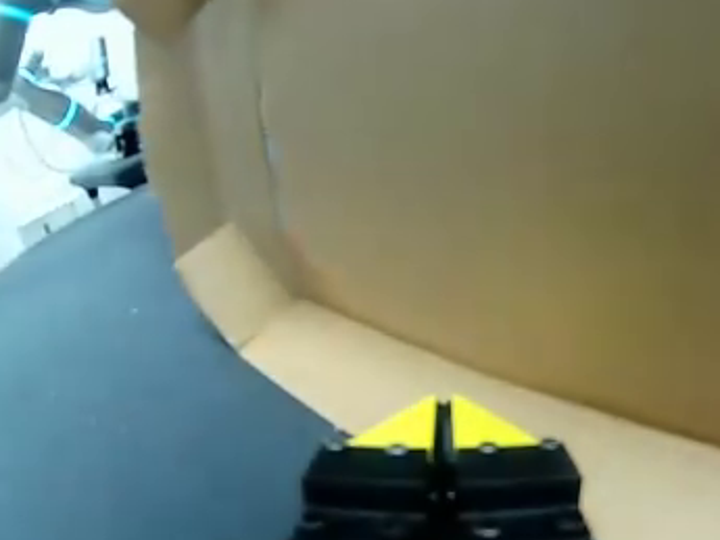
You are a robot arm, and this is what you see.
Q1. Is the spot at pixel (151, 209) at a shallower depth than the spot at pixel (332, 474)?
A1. No

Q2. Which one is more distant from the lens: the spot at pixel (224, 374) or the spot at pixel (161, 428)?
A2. The spot at pixel (224, 374)

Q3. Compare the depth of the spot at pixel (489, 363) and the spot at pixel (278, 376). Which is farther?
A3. The spot at pixel (278, 376)

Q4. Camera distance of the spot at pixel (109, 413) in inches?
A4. 6.0 inches

